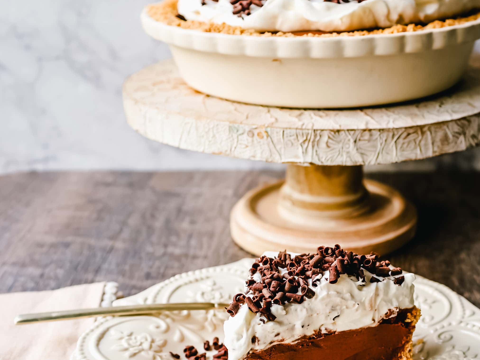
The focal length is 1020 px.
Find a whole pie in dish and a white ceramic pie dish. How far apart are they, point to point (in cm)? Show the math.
Whole pie in dish: pixel (321, 31), depth ≈ 70.9 cm
White ceramic pie dish: pixel (323, 64), depth ≈ 70.4 cm
Offset in the image plane ≈ 2.4 cm
Depth offset = 70.9 − 70.4 = 0.5 cm
Distance = √(offset in the image plane² + depth offset²) = √(2.4² + 0.5²) = 2.5 cm
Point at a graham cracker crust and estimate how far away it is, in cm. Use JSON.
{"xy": [172, 19], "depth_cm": 75.4}
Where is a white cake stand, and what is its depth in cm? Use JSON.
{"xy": [326, 151], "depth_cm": 69.6}
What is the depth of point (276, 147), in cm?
69.7
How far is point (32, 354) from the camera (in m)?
0.664
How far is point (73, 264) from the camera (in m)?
0.803
